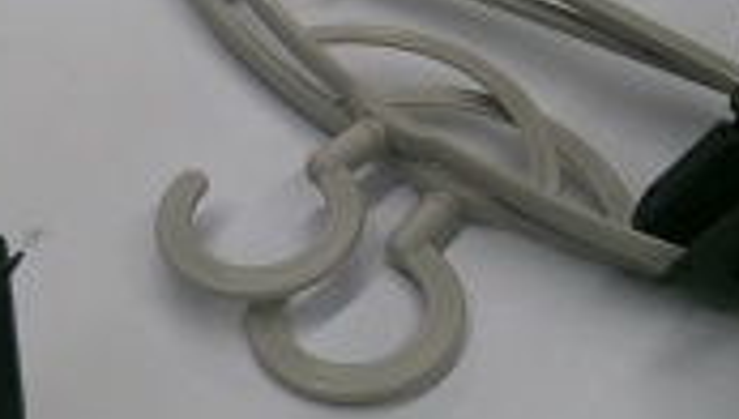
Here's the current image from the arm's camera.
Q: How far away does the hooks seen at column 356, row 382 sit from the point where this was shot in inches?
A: around 10.1 inches
